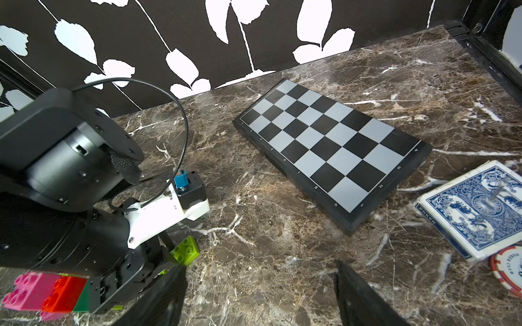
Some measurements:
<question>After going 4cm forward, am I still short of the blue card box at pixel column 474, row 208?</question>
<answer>Yes.</answer>
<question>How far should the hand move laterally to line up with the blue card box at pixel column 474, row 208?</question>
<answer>To line the gripper up with the blue card box at pixel column 474, row 208, it needs to move 22.1cm to the right.</answer>
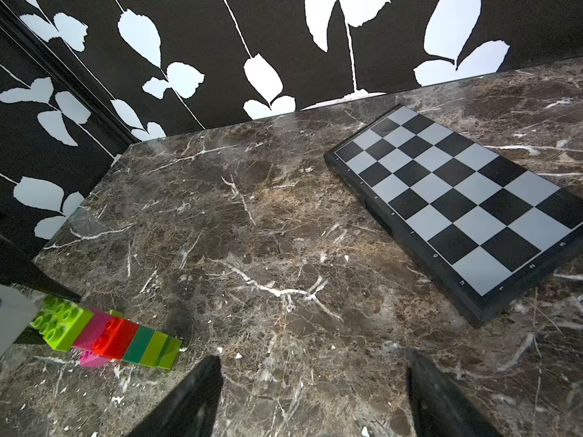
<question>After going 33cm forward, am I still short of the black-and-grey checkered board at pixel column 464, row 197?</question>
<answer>No.</answer>
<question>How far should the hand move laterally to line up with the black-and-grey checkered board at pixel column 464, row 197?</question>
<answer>To line the gripper up with the black-and-grey checkered board at pixel column 464, row 197, it needs to move 16.1cm to the right.</answer>
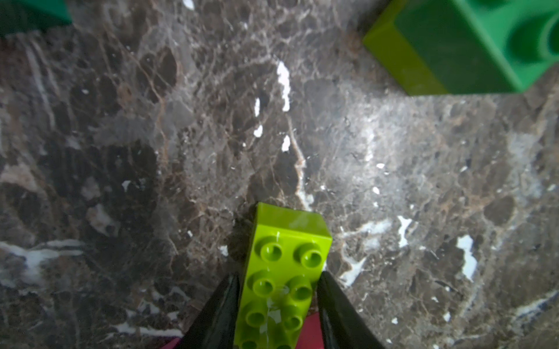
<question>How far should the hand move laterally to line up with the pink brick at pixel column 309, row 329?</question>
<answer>To line the gripper up with the pink brick at pixel column 309, row 329, it needs to move 2.0cm to the right.</answer>
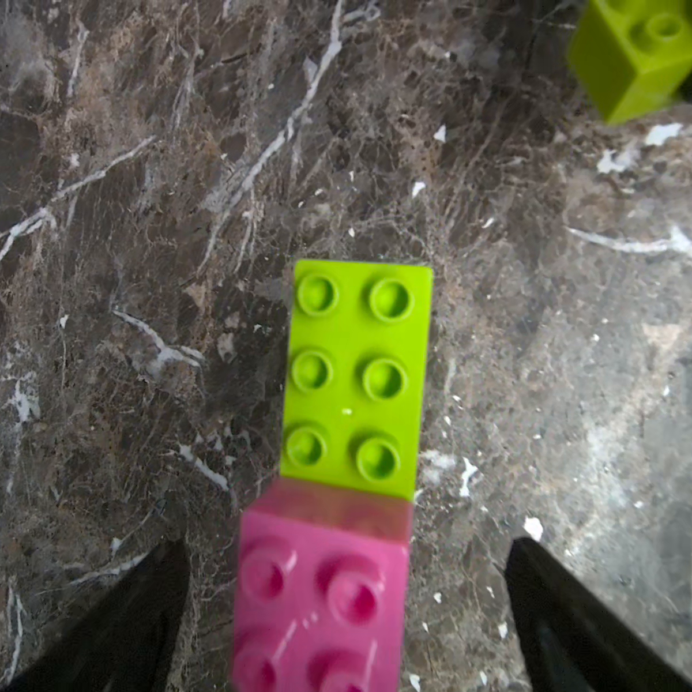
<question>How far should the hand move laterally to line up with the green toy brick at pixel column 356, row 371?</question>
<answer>To line the gripper up with the green toy brick at pixel column 356, row 371, it needs to move 0.4cm to the right.</answer>
